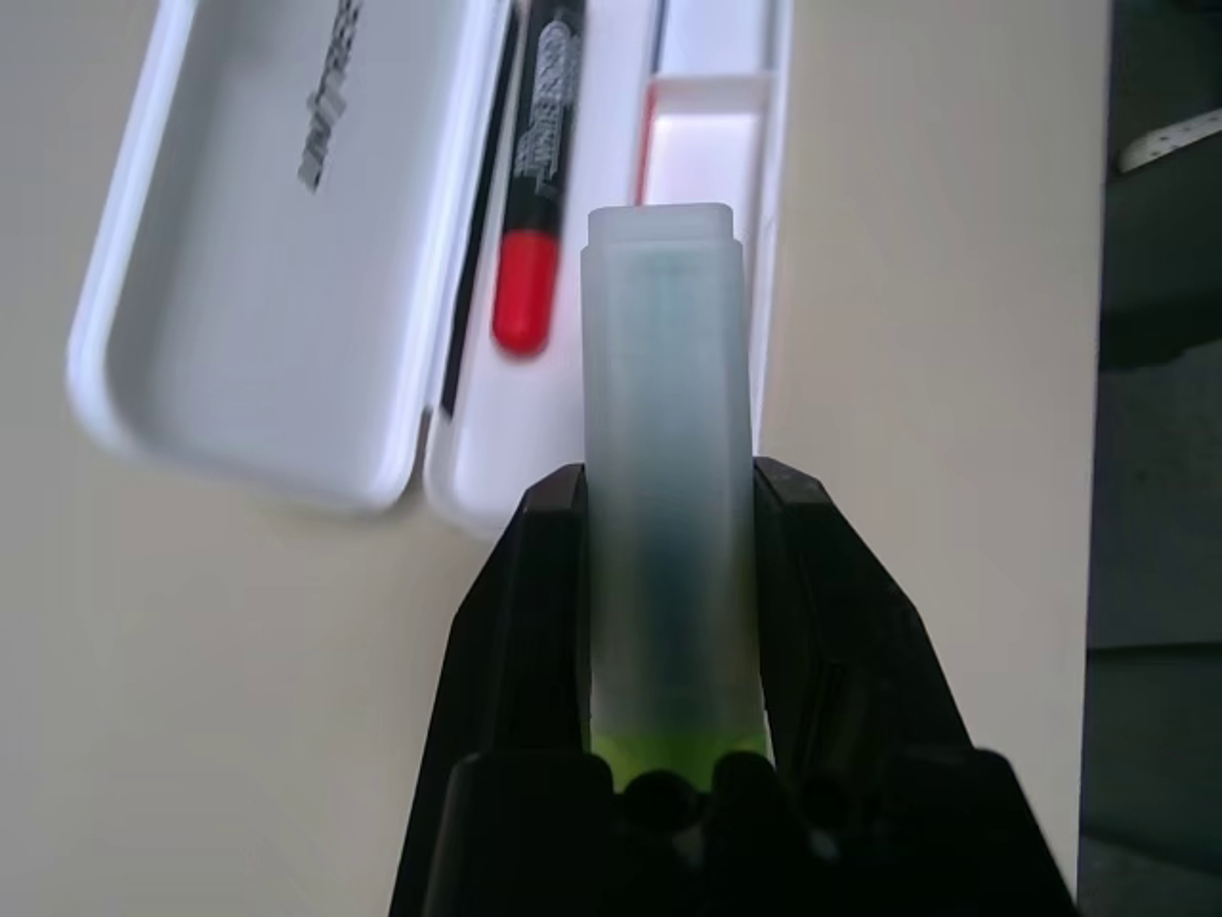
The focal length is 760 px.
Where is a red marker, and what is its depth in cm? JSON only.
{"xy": [537, 276], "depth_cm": 20.9}
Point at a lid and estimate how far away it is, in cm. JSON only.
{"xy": [260, 329], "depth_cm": 16.4}
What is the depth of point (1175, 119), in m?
0.934
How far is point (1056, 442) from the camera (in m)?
0.186
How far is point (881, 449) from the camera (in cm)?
19.3
